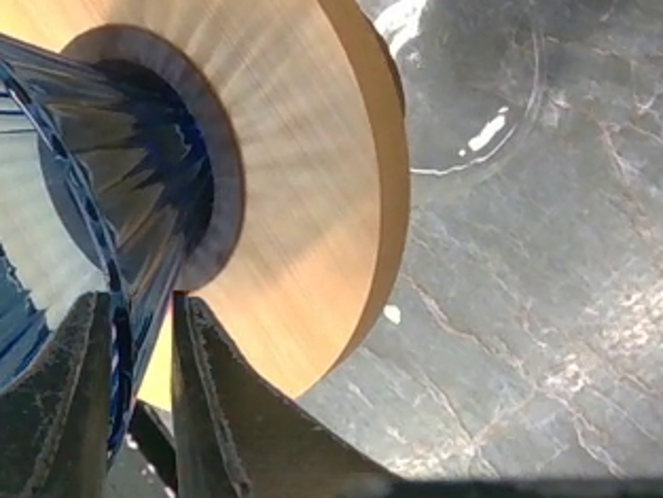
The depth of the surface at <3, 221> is 7.7 inches.
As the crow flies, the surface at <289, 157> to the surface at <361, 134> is 0.6 inches.
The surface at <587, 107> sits 11.4 inches from the camera.
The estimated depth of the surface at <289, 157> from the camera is 6.8 inches.
